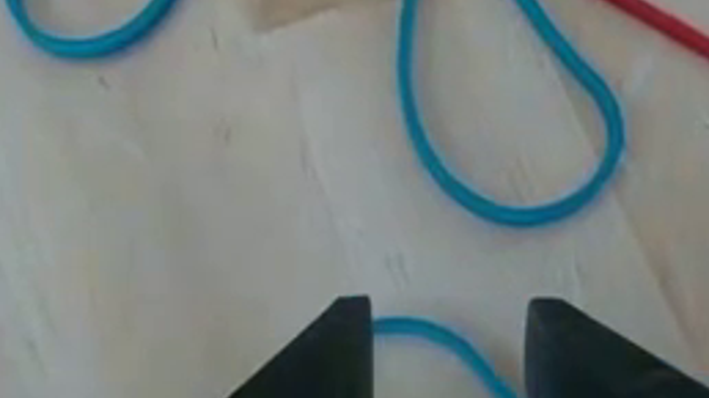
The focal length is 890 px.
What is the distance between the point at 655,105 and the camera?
140 mm

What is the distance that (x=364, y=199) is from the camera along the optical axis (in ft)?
0.450

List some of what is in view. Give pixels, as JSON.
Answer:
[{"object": "blue band", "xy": [452, 369]}]

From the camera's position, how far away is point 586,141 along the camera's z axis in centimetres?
13.9

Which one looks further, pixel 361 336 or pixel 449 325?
pixel 449 325

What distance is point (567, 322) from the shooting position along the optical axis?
97 millimetres

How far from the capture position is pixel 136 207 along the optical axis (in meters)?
0.138

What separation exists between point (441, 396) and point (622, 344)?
0.042 meters

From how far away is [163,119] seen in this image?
14.2 centimetres

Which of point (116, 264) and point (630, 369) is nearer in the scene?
point (630, 369)

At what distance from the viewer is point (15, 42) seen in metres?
0.146

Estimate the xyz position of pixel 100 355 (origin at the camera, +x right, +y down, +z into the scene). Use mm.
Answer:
(-37, 23, 132)

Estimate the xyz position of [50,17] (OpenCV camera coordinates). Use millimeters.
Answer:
(-50, -30, 147)

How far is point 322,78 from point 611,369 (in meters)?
0.075

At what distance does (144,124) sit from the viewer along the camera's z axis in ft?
0.465

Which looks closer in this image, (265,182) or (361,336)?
(361,336)

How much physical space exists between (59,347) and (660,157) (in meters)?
0.096

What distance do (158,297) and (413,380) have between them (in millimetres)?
40
